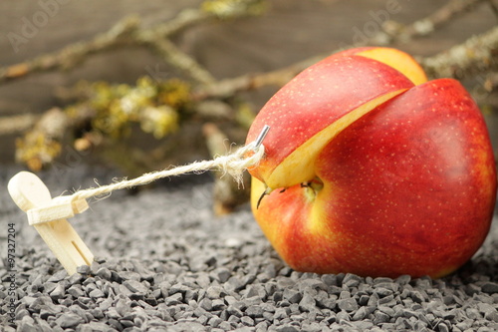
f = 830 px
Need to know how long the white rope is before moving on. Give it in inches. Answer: around 2.2 inches
